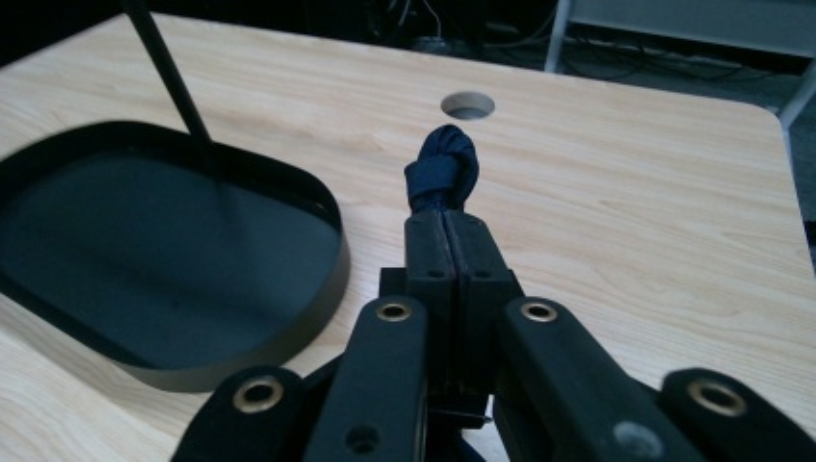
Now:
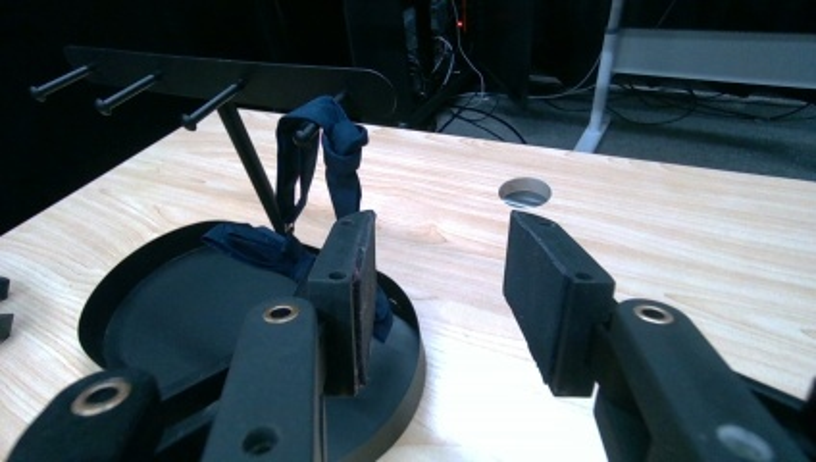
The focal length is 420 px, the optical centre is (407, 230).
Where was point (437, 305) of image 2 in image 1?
[368, 210]
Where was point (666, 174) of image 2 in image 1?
[611, 92]
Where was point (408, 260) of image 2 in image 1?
[340, 168]
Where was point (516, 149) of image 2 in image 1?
[463, 65]
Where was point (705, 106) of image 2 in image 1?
[653, 64]
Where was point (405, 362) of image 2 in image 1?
[328, 265]
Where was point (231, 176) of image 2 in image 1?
[147, 82]
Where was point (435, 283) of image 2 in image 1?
[367, 190]
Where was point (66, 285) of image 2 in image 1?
out of view
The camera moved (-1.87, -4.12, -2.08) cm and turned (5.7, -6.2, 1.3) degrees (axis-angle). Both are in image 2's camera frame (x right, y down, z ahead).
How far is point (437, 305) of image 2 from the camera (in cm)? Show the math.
Match in image 1: (368, 210)
Lens distortion: small
Without the rotation = (368, 210) rotated by (-5.7, 6.2, -1.3) degrees = (414, 252)
Disparity in y = 252 - 305 = -53 px
Pixels from centre = 252 - 230 = 22 px
Depth = (focal length · move down - pixels from centre · move ahead) / disparity = (420 · (-4.12) - 22 · (-2.08)) / (-53) = (-1730.4 - (-45.76)) / (-53) = -1684.64 / (-53) = 31.8 cm
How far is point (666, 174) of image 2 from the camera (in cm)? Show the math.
Match in image 1: (611, 92)
Lens distortion: small
Without the rotation = (611, 92) rotated by (-5.7, 6.2, -1.3) degrees = (661, 125)
Disparity in y = 125 - 174 = -49 px
Pixels from centre = 125 - 230 = -105 px
Depth = (focal length · move down - pixels from centre · move ahead) / disparity = (420 · (-4.12) - (-105) · (-2.08)) / (-49) = (-1730.4 - 218.4) / (-49) = -1948.8 / (-49) = 39.8 cm
